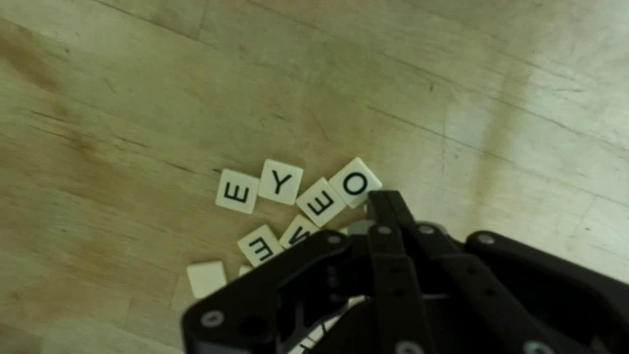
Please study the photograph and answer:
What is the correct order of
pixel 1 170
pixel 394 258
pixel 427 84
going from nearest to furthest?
pixel 394 258, pixel 427 84, pixel 1 170

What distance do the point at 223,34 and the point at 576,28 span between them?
0.152 metres

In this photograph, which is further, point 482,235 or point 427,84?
point 427,84

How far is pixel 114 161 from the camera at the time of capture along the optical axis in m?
0.179

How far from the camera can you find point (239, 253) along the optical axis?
0.188m

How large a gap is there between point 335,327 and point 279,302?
0.017 metres

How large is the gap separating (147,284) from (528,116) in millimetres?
208

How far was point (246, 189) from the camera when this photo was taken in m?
0.175

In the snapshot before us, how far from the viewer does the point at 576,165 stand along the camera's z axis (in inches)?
6.57

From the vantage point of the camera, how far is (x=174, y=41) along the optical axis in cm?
16.4

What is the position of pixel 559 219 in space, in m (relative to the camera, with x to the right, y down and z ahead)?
(0.117, 0.020, 0.174)

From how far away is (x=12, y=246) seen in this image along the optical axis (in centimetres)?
19.4

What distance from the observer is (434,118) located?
165 mm

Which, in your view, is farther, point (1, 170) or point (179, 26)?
point (1, 170)

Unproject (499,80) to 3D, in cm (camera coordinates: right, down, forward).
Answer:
(8.1, -4.3, 16.0)

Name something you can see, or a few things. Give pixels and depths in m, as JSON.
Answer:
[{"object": "blank-faced tile", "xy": [207, 279], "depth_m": 0.188}]

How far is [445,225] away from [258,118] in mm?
105

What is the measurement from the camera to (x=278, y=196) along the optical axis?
0.175m
